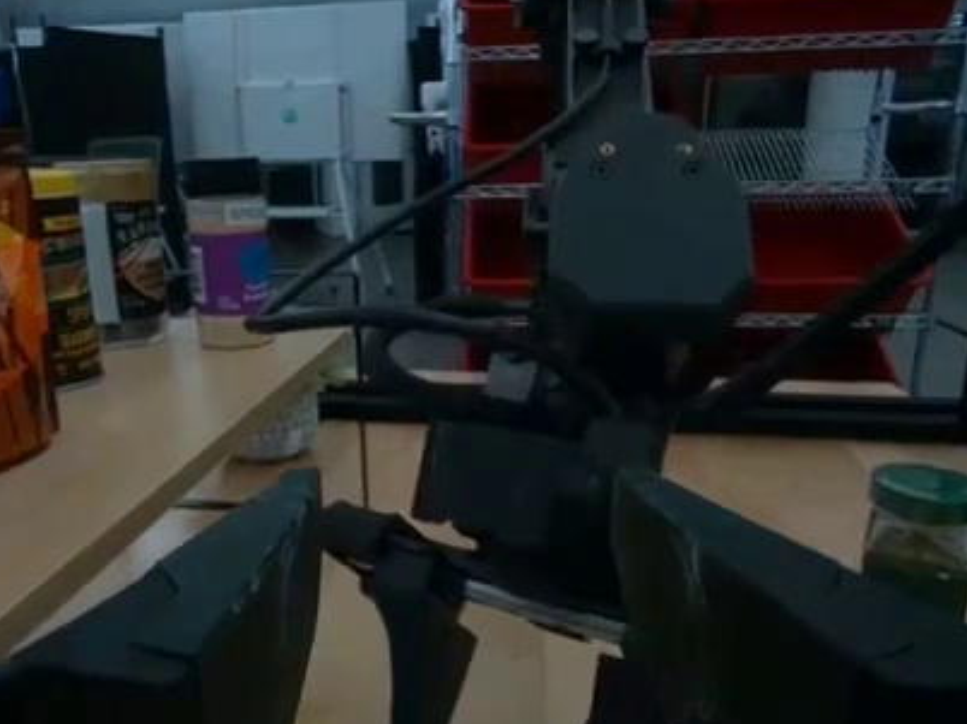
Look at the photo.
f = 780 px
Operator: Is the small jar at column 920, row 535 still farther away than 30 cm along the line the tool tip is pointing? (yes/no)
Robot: no
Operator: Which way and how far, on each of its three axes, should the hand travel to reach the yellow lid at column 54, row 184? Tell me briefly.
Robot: 17.6 cm left, 1.3 cm up and 28.2 cm forward in the hand's frame.
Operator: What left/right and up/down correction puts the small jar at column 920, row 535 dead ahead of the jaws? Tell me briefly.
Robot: Slide 21.8 cm right and 12.8 cm down.
